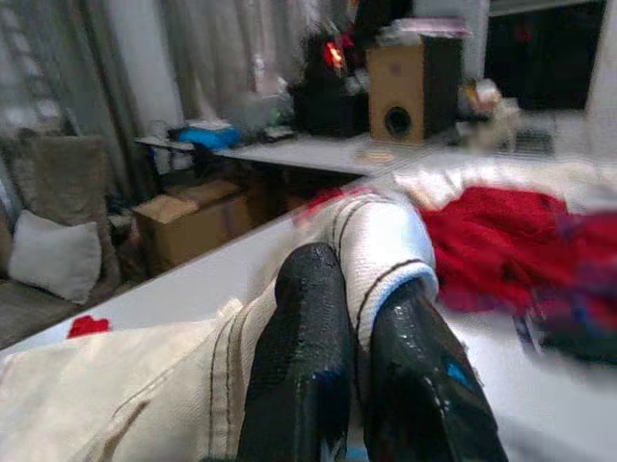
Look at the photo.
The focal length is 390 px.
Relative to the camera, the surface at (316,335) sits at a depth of 61 mm.
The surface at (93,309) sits 611 mm from the camera.
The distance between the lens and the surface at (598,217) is 490 mm.
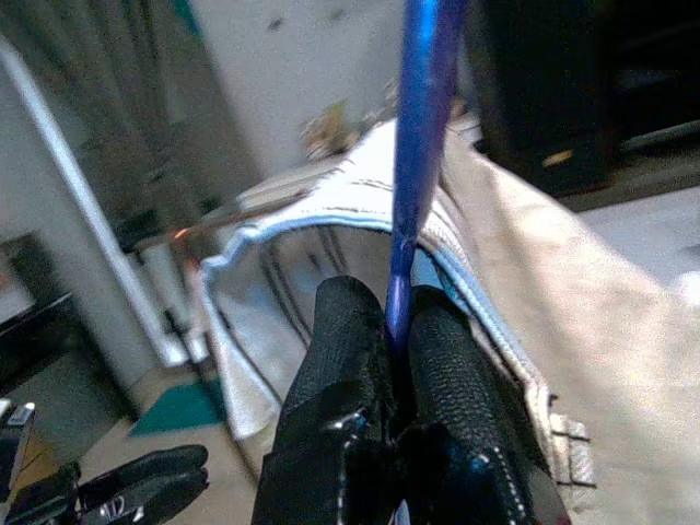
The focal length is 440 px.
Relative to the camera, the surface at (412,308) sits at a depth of 79 mm.
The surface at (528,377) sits 80 mm from the camera.
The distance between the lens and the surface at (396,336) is 77 mm.
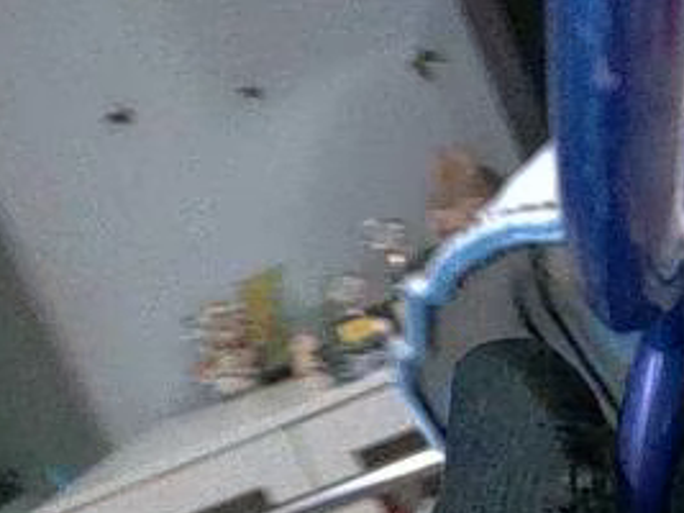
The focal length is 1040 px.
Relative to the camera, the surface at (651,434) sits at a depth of 72 mm.
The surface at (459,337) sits 101 mm from the camera.
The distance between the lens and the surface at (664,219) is 65 mm.
